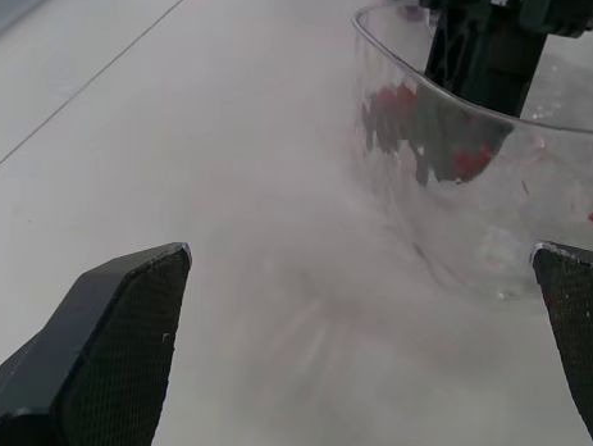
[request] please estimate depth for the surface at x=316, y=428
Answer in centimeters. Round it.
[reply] 20
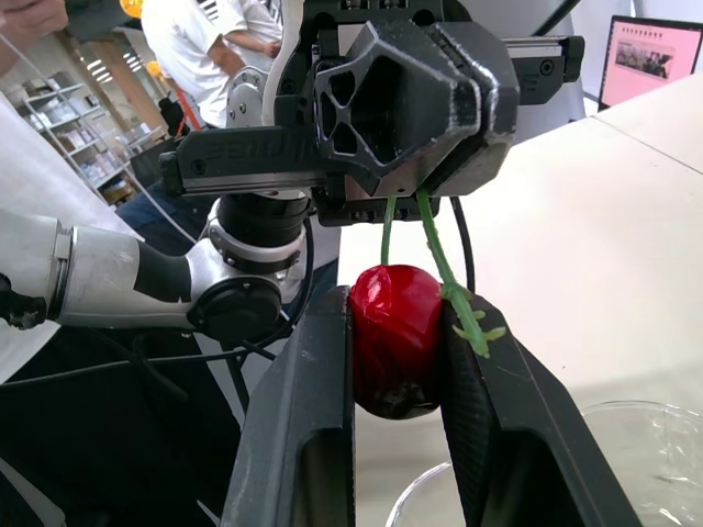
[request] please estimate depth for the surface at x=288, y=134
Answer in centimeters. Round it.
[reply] 13
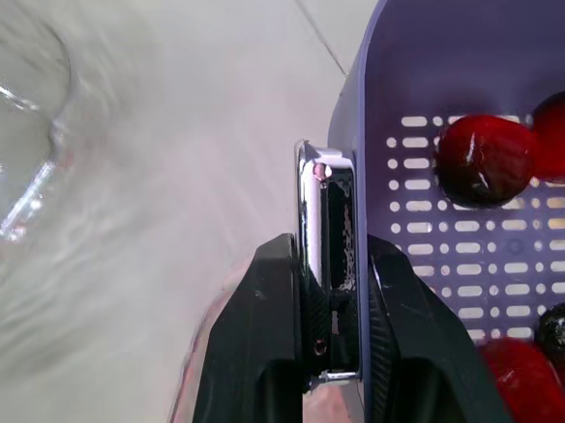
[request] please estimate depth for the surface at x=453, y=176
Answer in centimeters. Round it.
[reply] 13
